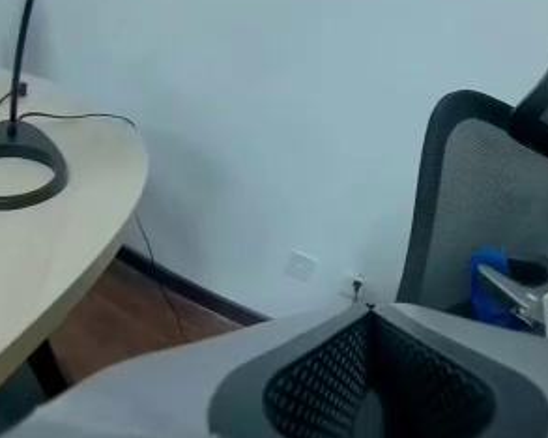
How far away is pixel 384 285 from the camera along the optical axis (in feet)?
2.706

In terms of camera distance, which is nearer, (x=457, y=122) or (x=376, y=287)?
(x=457, y=122)

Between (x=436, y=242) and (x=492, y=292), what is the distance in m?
0.100

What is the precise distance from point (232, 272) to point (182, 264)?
0.716ft

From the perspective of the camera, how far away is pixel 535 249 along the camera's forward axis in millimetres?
306

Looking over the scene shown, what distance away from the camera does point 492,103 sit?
28.0 cm

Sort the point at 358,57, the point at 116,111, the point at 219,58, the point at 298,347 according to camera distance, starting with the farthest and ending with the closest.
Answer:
the point at 116,111
the point at 219,58
the point at 358,57
the point at 298,347

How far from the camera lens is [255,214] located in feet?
2.984

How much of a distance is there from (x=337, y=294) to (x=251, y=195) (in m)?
0.412

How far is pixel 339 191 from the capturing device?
2.557 ft

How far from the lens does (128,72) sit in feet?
3.125

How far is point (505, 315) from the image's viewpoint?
27.1cm

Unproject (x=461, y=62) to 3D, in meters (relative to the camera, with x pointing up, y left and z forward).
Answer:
(0.395, -0.468, 0.539)

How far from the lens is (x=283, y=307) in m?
1.000

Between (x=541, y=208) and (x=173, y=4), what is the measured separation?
1147 millimetres

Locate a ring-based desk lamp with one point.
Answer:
[6, 171]

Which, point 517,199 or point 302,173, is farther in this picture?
point 302,173

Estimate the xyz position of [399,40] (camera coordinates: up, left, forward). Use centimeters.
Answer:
(46.1, -30.6, 58.0)
